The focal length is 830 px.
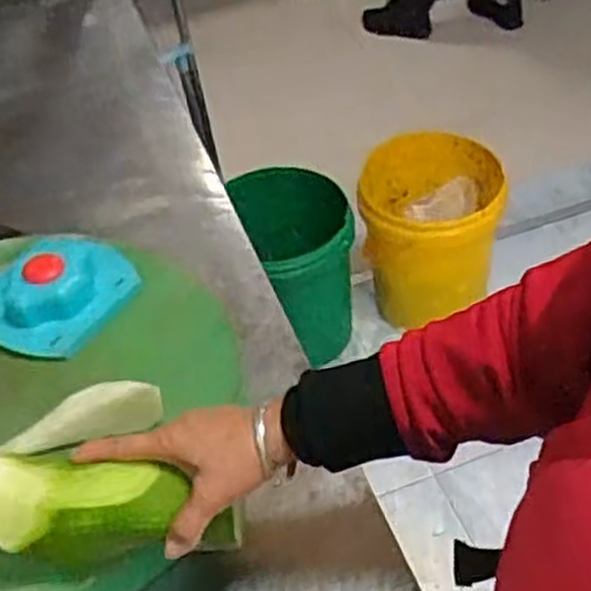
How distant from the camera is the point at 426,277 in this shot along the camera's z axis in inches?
64.69

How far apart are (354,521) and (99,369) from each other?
10.43 inches

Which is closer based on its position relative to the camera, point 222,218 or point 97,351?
point 97,351

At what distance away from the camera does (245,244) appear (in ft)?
3.10

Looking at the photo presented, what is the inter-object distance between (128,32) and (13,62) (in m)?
0.16

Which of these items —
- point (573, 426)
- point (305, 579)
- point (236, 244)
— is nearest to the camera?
point (573, 426)

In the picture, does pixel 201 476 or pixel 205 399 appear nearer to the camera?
pixel 201 476

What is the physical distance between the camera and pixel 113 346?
2.546 feet

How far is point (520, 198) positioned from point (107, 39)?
1150mm

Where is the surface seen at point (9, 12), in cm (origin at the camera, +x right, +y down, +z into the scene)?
(-41.0, -40.4, 133.7)

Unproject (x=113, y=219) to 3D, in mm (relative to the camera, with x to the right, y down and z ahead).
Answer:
(-195, -78, 953)

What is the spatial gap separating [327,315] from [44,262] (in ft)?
2.81

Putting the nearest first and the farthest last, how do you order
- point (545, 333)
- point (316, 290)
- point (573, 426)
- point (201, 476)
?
point (573, 426) → point (545, 333) → point (201, 476) → point (316, 290)

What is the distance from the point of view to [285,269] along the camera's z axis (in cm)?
155.2

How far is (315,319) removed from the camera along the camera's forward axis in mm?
1606

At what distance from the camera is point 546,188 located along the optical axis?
207.6 cm

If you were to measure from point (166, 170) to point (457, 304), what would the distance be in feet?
2.71

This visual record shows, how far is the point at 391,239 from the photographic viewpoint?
1.57m

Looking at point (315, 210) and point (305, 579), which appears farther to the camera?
point (315, 210)

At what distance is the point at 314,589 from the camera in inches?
25.23

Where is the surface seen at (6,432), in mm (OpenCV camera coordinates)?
(-247, 121, 741)

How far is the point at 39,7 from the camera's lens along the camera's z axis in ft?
4.43

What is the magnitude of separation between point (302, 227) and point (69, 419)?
972mm
